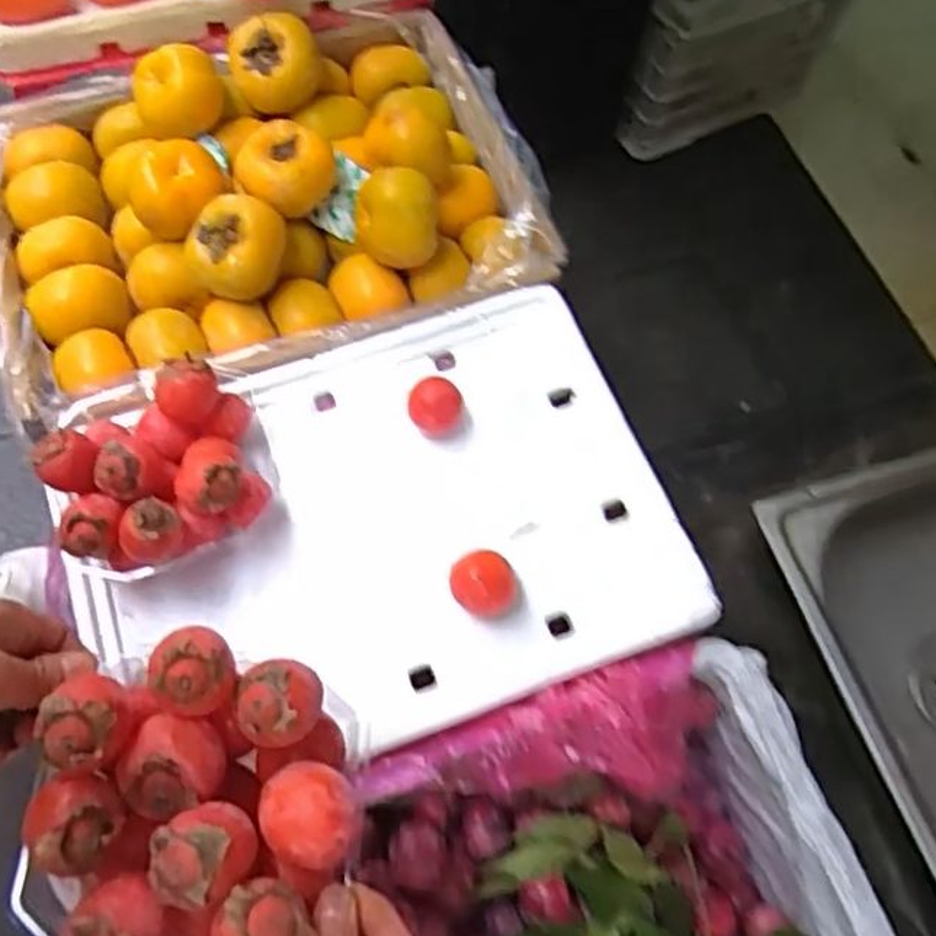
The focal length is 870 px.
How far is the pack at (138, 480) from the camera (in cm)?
61.2
